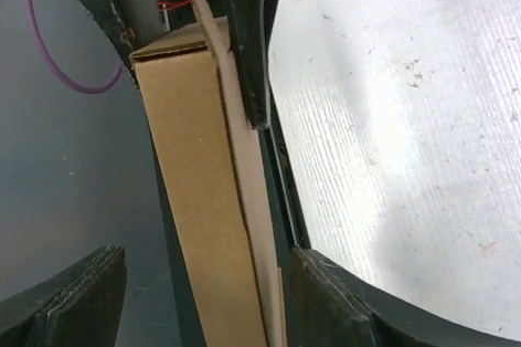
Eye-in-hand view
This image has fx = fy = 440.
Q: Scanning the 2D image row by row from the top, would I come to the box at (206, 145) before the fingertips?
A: yes
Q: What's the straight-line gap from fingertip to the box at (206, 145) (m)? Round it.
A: 0.04
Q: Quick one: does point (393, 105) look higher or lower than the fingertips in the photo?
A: higher
